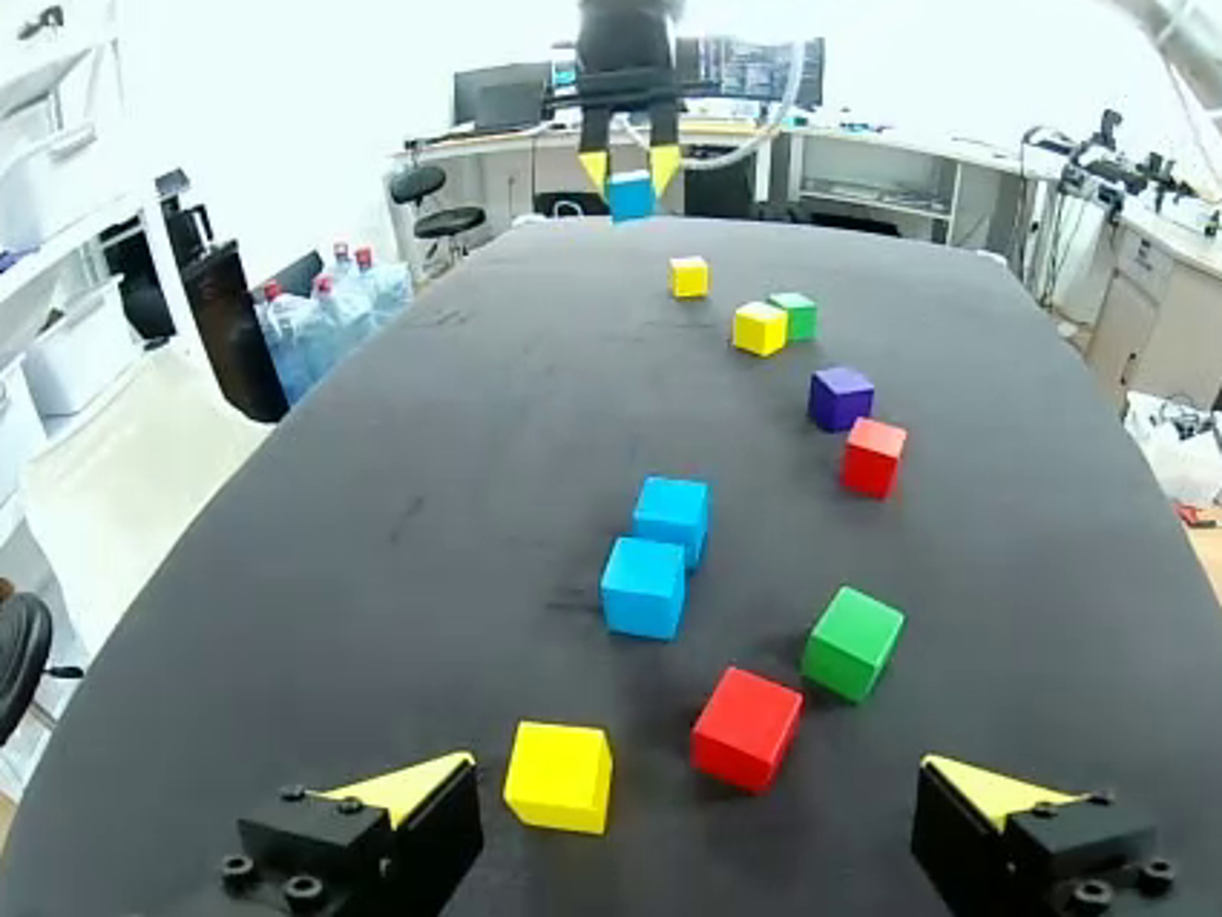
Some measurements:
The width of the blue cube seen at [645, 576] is 33 millimetres.
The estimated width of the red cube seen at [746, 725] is 31 millimetres.
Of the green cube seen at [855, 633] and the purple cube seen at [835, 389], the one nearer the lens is the green cube.
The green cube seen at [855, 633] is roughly 30 millimetres across.
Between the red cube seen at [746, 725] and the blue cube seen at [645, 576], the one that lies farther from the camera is the blue cube.
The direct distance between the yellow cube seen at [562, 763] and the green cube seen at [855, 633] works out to 121 millimetres.
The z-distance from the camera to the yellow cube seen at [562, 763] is 192 millimetres.
